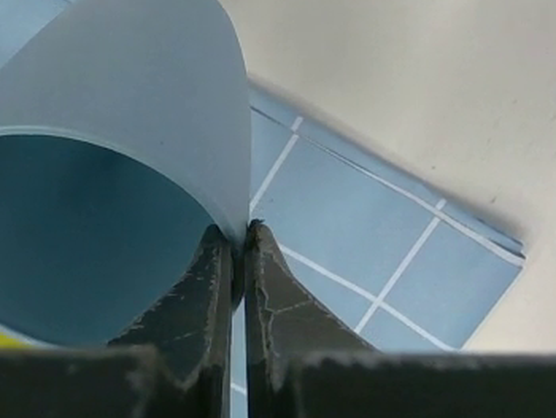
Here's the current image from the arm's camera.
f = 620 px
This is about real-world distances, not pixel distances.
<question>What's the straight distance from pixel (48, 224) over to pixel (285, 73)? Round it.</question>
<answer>6 inches.</answer>
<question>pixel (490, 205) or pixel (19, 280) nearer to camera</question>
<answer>Pixel (19, 280).</answer>
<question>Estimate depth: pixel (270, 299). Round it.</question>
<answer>4 inches.</answer>
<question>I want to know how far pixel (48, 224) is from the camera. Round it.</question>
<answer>7 inches.</answer>
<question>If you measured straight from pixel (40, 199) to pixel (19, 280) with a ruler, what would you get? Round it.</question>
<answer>1 inch.</answer>
